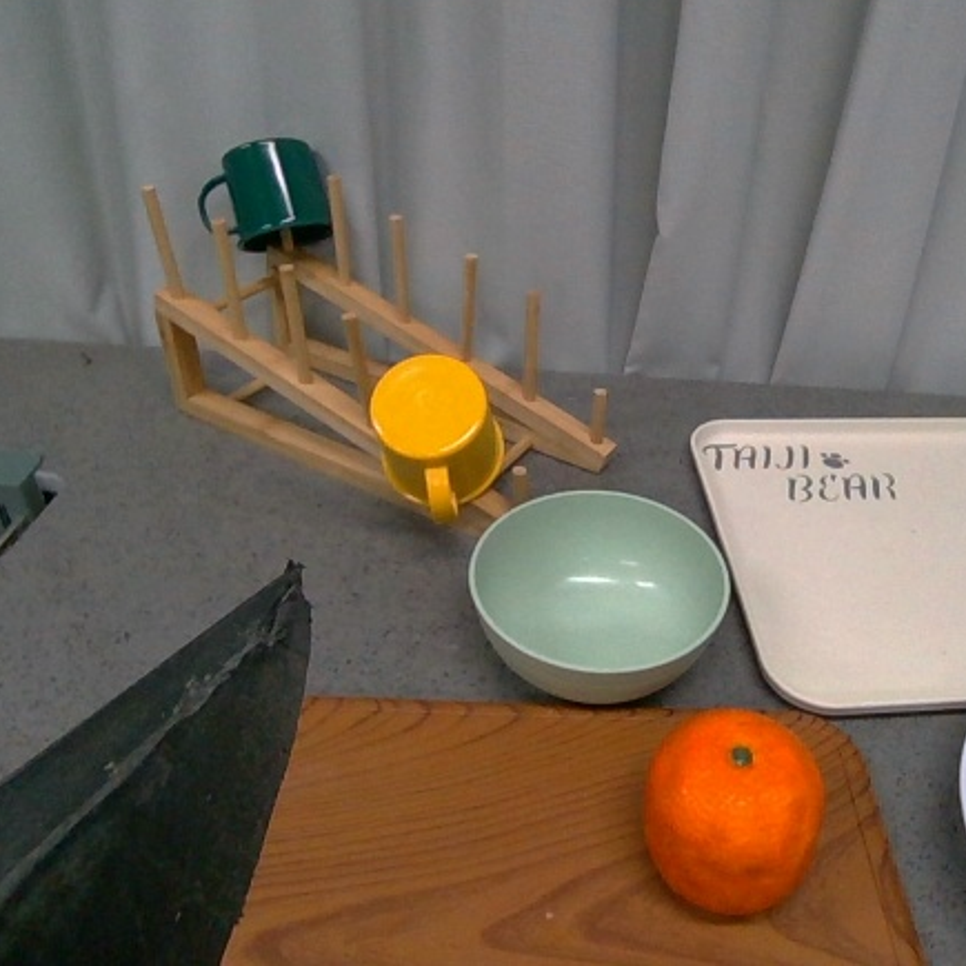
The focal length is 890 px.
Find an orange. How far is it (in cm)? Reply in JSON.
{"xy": [736, 798], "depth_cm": 33.1}
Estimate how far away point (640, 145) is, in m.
0.66
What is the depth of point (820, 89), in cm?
64.0
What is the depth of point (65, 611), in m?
0.49
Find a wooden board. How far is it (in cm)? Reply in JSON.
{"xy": [445, 831], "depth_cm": 38.2}
